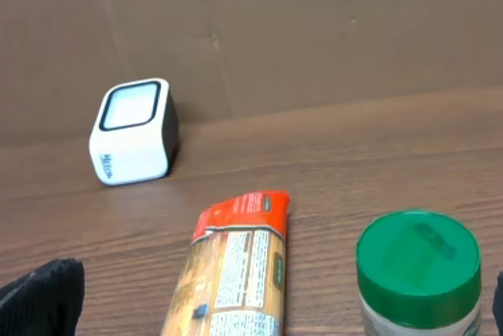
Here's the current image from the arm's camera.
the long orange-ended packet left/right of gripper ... Left.
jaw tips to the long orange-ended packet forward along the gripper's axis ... 13.3 cm.
